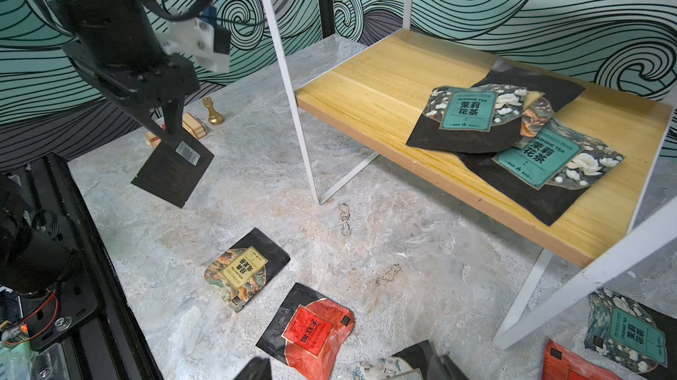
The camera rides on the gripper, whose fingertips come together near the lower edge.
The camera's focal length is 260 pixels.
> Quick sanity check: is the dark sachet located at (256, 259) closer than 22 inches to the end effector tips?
Yep.
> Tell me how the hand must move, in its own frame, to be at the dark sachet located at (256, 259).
Left: 4.7 inches, down: 4.0 inches, forward: 8.6 inches.
